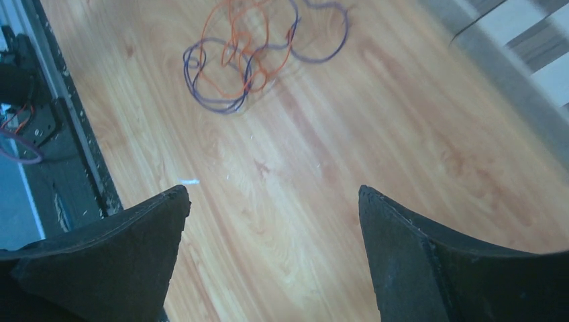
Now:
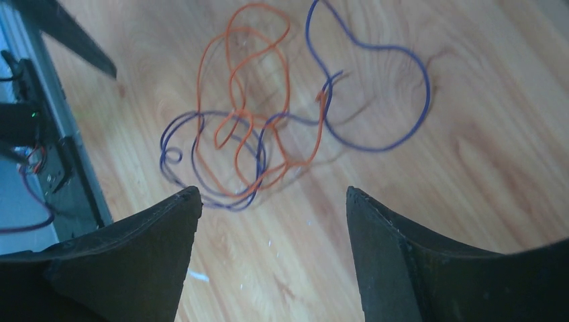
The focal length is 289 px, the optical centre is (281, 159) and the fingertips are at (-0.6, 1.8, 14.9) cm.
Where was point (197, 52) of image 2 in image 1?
[201, 18]
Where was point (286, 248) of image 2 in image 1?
[263, 137]
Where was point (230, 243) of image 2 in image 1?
[220, 146]
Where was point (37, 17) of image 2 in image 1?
out of view
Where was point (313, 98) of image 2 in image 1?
[283, 37]
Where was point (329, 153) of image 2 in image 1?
[293, 68]
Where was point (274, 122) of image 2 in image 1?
[257, 54]
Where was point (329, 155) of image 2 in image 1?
[293, 69]
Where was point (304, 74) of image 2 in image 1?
[277, 26]
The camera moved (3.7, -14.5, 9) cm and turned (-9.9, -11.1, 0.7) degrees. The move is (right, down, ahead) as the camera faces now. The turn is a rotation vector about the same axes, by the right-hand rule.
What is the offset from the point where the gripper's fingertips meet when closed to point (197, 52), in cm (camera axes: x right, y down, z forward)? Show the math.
Match in image 1: (201, 18)
Lens distortion: small
Without the rotation = (201, 18) rotated by (9.9, 11.1, -0.7) degrees = (252, -43)
Parallax in y = -43 - 52 = -95 px
Pixels from centre = -43 - 159 = -202 px
Depth = (focal length * move down - pixels from centre * move ahead) / parallax = (289 * (-14.5) - (-202) * 9) / (-95) = (-4190.5 - (-1818)) / (-95) = -2372.5 / (-95) = 25.0 cm
Right of the camera = (x - centre x) * depth / focal length = (197 - 281) * 25.0 / 289 = -7.3 cm
Down from the camera = (y - centre y) * depth / focal length = (52 - 159) * 25.0 / 289 = -9.3 cm
From the fingertips = (right, down, depth) - fingertips = (-7.3, -9.3, 25.0) - (-0.6, 1.8, 14.9) = (-6.7, -11.1, 10.1) cm
If I closed now, would that point be between the fingertips? no
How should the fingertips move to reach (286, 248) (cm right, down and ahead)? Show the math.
Match in image 1: (263, 137)
Lens distortion: small
Without the rotation = (263, 137) rotated by (9.9, 11.1, -0.7) degrees = (319, 85)
Parallax in y = 85 - 248 = -163 px
Pixels from centre = 85 - 159 = -74 px
Depth = (focal length * move down - pixels from centre * move ahead) / parallax = (289 * (-14.5) - (-74) * 9) / (-163) = (-4190.5 - (-666)) / (-163) = -3524.5 / (-163) = 21.6 cm
Right of the camera = (x - centre x) * depth / focal length = (286 - 281) * 21.6 / 289 = 0.4 cm
Down from the camera = (y - centre y) * depth / focal length = (248 - 159) * 21.6 / 289 = 6.7 cm
From the fingertips = (right, down, depth) - fingertips = (0.4, 6.7, 21.6) - (-0.6, 1.8, 14.9) = (1.0, 4.9, 6.7) cm
If I closed now, would that point be between the fingertips? no
